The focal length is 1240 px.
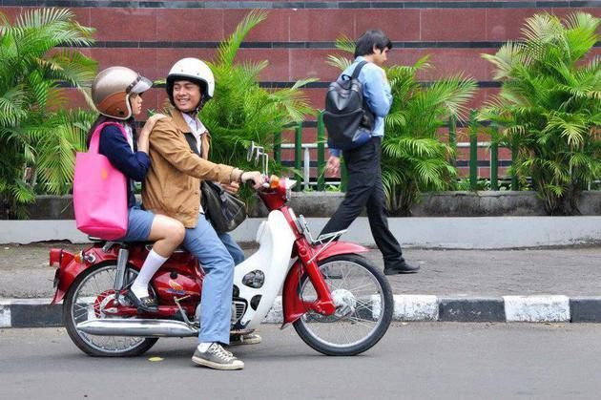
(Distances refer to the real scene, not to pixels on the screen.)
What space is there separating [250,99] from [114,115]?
156 inches

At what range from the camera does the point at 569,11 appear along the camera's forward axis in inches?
526

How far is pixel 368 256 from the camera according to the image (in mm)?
9945

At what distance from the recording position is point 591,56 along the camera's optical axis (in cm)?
1316

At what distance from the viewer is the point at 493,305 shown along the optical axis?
784 cm

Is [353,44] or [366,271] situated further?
[353,44]

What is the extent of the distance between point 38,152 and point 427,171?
3.25 metres

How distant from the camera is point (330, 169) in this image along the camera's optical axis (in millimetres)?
8625

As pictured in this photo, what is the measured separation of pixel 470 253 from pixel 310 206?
4.95 ft

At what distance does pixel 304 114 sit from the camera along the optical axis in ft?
35.2

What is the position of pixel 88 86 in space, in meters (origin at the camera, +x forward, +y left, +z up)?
(10.66, 1.83, 0.98)

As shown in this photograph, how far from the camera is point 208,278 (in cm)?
628

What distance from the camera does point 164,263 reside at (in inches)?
255

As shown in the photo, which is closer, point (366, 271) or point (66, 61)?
point (366, 271)

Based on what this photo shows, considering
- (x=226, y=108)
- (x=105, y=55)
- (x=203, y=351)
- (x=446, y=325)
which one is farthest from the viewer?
(x=105, y=55)

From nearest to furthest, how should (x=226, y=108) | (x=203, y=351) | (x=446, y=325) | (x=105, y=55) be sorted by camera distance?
(x=203, y=351)
(x=446, y=325)
(x=226, y=108)
(x=105, y=55)

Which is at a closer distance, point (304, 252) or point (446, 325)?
point (304, 252)

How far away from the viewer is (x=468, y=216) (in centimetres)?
1096

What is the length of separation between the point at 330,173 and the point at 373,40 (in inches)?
38.2

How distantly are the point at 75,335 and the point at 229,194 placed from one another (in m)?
1.12

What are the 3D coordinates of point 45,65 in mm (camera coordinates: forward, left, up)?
(10414, 2149, 1133)

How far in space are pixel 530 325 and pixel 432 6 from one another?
6387mm

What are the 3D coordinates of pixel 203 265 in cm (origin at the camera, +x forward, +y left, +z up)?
(635, 50, -34)
